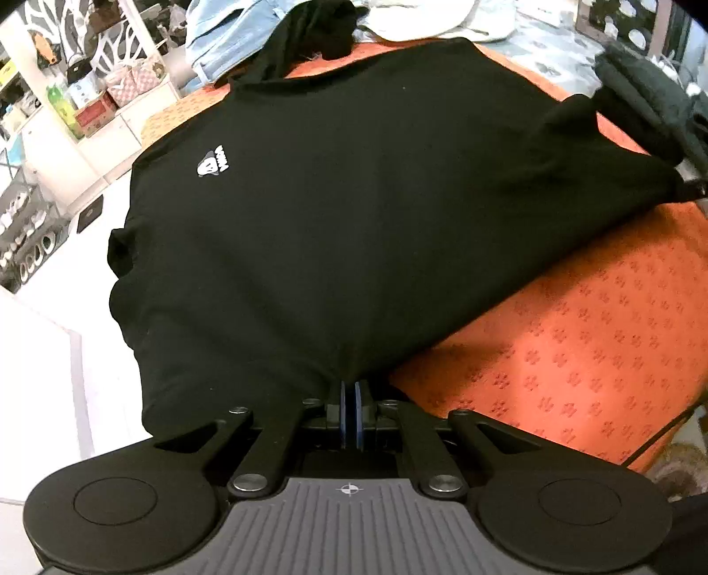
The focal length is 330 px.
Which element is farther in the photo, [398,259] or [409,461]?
[398,259]

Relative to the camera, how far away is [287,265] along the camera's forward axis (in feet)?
0.837

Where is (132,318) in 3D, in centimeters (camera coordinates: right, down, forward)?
(-20.7, 0.8, 26.8)

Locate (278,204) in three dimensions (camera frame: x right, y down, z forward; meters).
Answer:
(-0.066, -0.096, 0.288)

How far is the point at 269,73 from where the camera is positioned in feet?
1.378

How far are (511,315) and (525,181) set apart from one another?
13.7 centimetres

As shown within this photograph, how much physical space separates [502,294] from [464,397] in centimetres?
7.9

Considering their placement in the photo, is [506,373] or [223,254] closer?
[506,373]

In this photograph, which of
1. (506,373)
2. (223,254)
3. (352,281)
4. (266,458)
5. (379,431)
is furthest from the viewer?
(223,254)

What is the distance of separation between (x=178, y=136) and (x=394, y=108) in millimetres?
298

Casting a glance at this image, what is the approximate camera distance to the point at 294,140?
332mm

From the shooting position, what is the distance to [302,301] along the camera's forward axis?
23.7cm

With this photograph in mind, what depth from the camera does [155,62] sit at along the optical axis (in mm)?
1474

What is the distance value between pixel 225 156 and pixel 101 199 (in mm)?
2266

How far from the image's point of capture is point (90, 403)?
111.0 cm

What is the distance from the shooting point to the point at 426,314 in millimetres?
221

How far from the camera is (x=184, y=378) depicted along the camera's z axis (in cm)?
22.1

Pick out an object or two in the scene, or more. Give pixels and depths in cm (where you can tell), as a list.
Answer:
- jeans [230, 31]
- shirt [354, 212]: 26.9 cm
